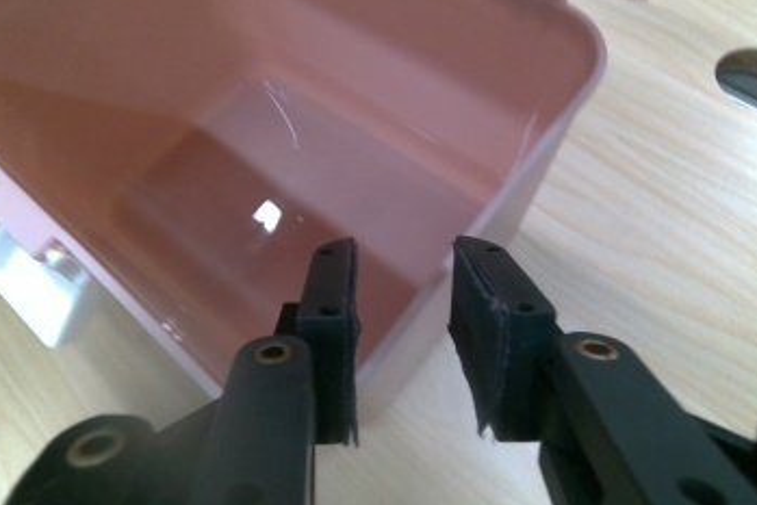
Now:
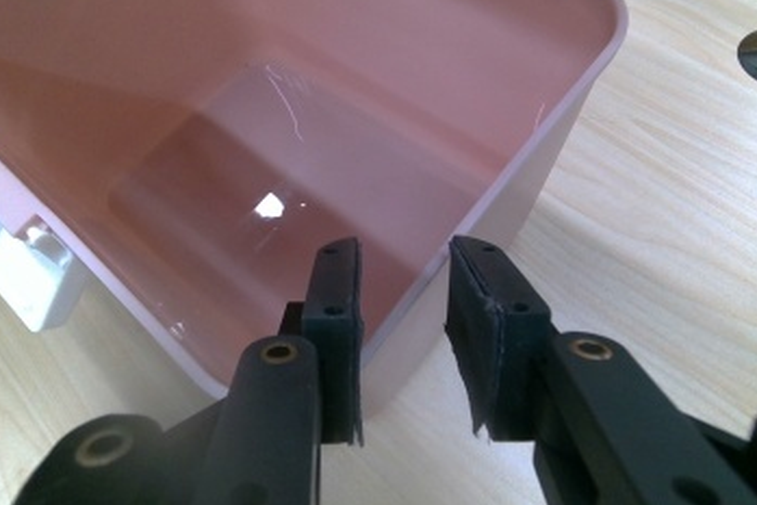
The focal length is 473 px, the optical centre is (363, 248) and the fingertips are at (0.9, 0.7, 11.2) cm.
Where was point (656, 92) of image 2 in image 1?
[638, 109]
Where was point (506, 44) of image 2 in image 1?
[495, 68]
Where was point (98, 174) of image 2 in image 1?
[102, 189]
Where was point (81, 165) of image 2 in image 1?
[84, 180]
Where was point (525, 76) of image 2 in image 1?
[514, 99]
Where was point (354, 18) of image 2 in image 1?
[350, 38]
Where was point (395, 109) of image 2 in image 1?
[390, 124]
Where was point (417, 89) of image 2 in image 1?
[411, 107]
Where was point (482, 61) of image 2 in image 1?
[473, 83]
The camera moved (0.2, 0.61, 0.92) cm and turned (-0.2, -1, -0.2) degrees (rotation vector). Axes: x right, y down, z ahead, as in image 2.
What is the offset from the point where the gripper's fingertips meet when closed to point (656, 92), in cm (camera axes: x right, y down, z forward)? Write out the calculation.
Match in image 1: (638, 109)
Lens distortion: small
With the camera's turn undone = (638, 109) rotated by (0.2, 1, 0.2) degrees = (650, 107)
Disparity in y = 107 - 92 = 15 px
Pixels from centre = 107 - 248 = -141 px
Depth = (focal length * move down - pixels from centre * move ahead) / disparity = (473 * 0.61 - (-141) * 0.92) / 15 = (288.53 - (-129.72)) / 15 = 418.25 / 15 = 27.9 cm
Right of the camera ≈ 17.4 cm
Down from the camera ≈ -9.3 cm
From the fingertips = (right, down, depth) - fingertips = (17.4, -9.3, 27.9) - (0.9, 0.7, 11.2) = (16.5, -10.0, 16.7) cm
Between the fingers? no
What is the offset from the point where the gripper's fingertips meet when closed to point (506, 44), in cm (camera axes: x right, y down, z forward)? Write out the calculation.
Match in image 1: (495, 68)
Lens distortion: small
With the camera's turn undone = (495, 68) rotated by (0.2, 1, 0.2) degrees = (505, 66)
Disparity in y = 66 - 44 = 22 px
Pixels from centre = 66 - 248 = -182 px
Depth = (focal length * move down - pixels from centre * move ahead) / disparity = (473 * 0.61 - (-182) * 0.92) / 22 = (288.53 - (-167.44)) / 22 = 455.97 / 22 = 20.7 cm
Right of the camera = (x - centre x) * depth / focal length = (506 - 363) * 20.7 / 473 = 6.3 cm
Down from the camera = (y - centre y) * depth / focal length = (44 - 248) * 20.7 / 473 = -8.9 cm
From the fingertips = (right, down, depth) - fingertips = (6.3, -8.9, 20.7) - (0.9, 0.7, 11.2) = (5.4, -9.6, 9.5) cm
Between the fingers? no
